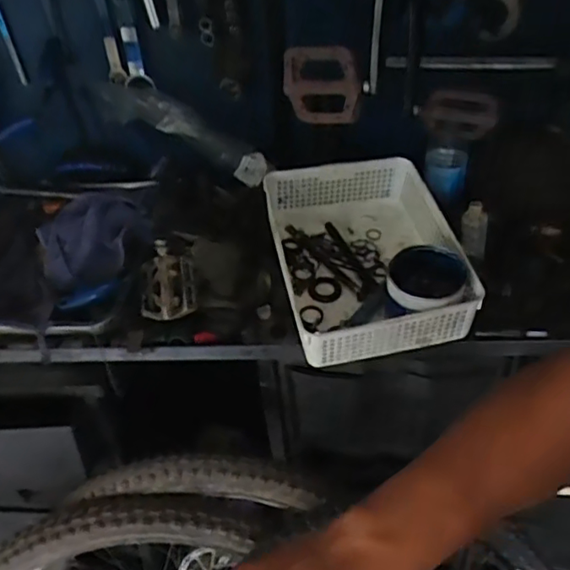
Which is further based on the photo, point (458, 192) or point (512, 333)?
point (458, 192)

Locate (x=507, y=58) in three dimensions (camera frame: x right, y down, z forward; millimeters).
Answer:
(384, -390, 1035)

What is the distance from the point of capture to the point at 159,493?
92.8cm

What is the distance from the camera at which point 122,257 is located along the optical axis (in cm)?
90.3

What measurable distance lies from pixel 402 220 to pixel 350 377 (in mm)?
323

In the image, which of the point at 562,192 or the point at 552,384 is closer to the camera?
the point at 552,384

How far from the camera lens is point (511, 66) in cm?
105.3

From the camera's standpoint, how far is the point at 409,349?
0.810 metres

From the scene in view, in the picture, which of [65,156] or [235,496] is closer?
[235,496]

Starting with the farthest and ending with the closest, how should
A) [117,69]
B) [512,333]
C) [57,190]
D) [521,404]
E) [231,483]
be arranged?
1. [57,190]
2. [117,69]
3. [231,483]
4. [512,333]
5. [521,404]

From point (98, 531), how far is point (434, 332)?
0.570 meters

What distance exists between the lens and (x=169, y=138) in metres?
1.070

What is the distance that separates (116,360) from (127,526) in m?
0.250

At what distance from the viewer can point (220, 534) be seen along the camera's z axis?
2.969ft

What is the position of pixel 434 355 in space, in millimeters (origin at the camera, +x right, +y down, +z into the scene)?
(209, 98, 832)

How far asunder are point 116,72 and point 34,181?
277mm

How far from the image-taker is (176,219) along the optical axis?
1.042 metres

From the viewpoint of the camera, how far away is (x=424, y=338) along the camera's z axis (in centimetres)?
79.6

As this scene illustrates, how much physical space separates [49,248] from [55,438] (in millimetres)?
303

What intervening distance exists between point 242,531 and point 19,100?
851mm

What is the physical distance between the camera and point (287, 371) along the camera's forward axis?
908mm

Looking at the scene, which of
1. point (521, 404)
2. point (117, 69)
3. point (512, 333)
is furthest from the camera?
point (117, 69)

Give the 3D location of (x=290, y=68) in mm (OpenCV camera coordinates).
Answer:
(7, -281, 785)
